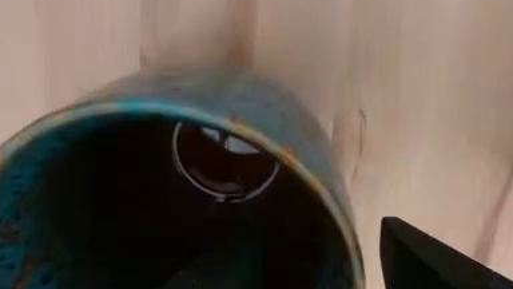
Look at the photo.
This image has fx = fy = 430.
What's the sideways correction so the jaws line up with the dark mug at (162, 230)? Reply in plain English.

Around 2.6 inches left.

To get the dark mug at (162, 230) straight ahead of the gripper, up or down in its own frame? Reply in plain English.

You'd move down.

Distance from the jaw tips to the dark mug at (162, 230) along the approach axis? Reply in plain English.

Around 2.8 inches forward.

